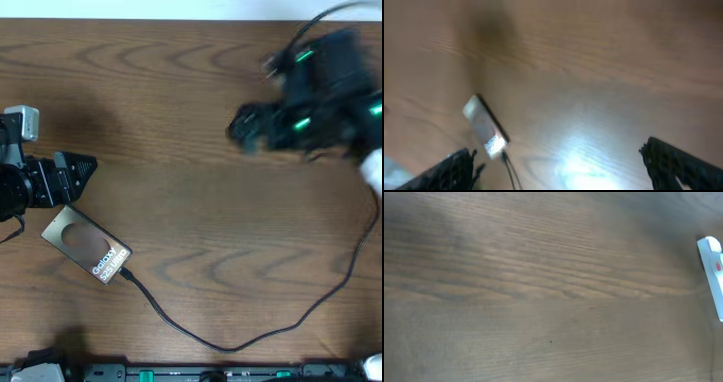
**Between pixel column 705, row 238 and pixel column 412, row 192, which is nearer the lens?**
pixel column 412, row 192

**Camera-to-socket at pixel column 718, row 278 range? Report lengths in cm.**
59.1 centimeters

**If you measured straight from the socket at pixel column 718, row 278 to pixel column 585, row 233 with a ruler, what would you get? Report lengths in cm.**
35.8 centimeters

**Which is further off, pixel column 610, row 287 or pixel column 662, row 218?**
pixel column 662, row 218

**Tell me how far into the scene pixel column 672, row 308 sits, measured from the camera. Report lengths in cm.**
51.5 centimeters

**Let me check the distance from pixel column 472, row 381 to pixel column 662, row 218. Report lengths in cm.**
52.1 centimeters

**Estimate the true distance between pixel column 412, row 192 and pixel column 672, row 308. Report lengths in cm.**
47.1 centimeters

